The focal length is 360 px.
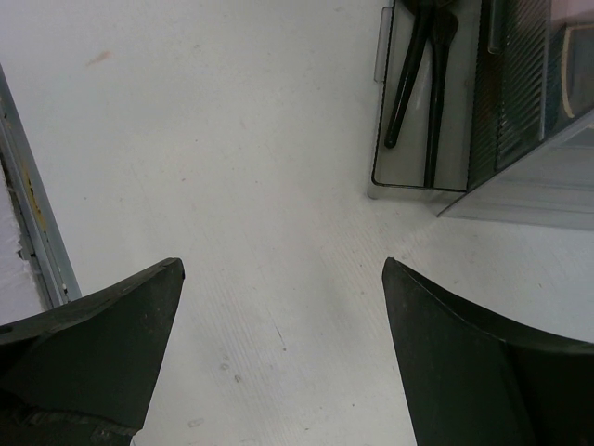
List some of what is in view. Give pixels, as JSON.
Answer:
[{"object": "drawer", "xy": [376, 181]}]

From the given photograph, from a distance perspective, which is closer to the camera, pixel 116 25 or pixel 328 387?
pixel 328 387

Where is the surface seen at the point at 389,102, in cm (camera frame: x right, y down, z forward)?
(8.7, -11.9, 34.3)

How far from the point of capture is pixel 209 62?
37.1 centimetres

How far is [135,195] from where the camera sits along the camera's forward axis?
0.355m

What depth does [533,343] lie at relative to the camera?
68 mm

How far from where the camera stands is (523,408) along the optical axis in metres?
0.061

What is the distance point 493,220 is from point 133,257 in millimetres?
330

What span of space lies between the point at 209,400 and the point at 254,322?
3.04 inches

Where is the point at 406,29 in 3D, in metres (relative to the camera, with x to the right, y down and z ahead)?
(0.108, -0.196, 0.354)

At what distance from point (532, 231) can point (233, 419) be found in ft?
0.997

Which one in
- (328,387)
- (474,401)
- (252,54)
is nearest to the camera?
(474,401)

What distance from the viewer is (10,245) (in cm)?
35.7

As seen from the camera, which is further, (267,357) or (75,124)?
(75,124)

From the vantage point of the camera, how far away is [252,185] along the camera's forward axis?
344 mm

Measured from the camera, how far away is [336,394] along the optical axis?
0.304 metres

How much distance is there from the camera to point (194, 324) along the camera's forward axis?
0.327 metres

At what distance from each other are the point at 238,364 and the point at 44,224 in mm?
245
